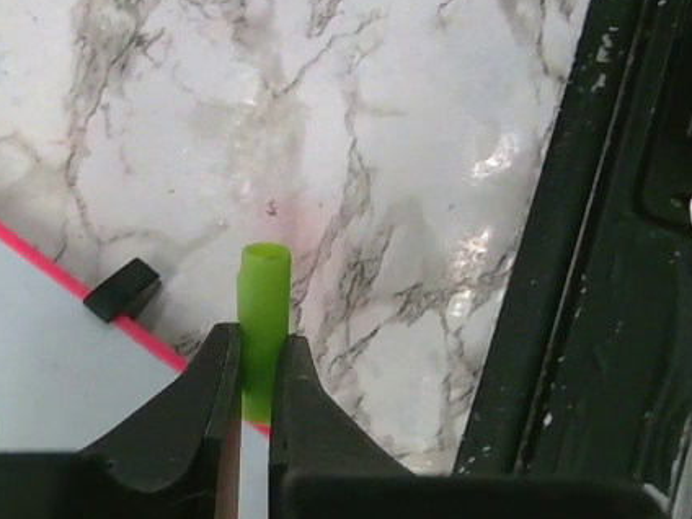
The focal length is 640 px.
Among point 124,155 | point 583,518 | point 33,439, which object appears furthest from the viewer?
point 124,155

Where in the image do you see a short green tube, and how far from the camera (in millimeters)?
(265,283), 134 millimeters

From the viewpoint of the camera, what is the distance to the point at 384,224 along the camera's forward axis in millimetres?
281

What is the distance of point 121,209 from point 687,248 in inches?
9.71

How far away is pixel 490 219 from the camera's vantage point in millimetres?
286

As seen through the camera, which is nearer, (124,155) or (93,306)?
(93,306)

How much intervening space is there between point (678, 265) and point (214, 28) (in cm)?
22.9

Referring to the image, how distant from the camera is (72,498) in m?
0.031

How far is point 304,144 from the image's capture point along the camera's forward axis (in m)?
0.282

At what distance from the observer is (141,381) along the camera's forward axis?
9.09 inches

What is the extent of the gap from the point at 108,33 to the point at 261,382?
0.758 ft

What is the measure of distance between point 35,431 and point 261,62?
179 mm

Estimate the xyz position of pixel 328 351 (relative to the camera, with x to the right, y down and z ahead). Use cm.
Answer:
(-0.8, 3.9, 27.3)

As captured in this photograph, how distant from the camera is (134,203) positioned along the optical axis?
0.273 meters

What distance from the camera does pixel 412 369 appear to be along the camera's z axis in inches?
10.83

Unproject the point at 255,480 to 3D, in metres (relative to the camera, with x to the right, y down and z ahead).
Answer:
(-0.010, 0.024, 0.067)

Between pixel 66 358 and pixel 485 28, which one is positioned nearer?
pixel 66 358

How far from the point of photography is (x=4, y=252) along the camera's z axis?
23.5cm
